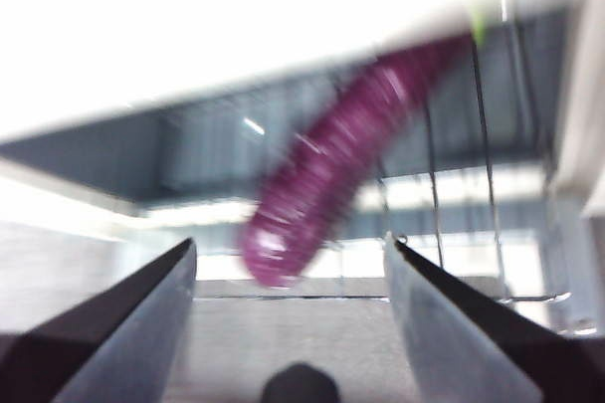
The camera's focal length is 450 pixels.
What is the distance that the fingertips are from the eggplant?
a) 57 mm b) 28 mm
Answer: a
